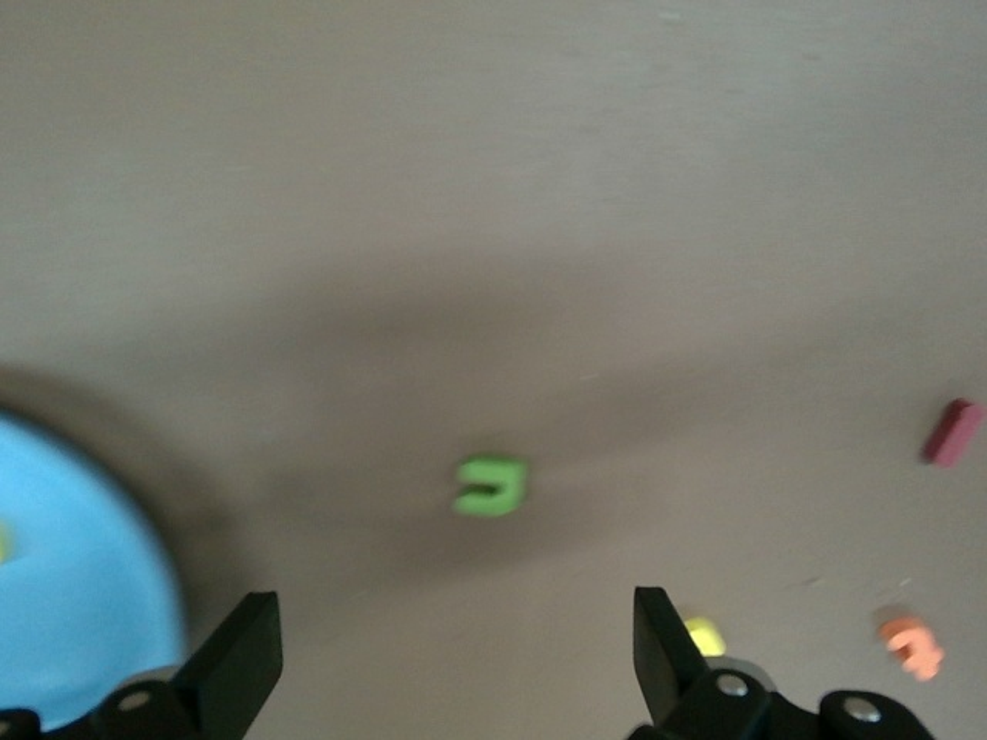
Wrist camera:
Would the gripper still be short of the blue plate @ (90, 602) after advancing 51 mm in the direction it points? yes
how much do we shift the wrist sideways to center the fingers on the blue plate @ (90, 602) 16.7 cm left.
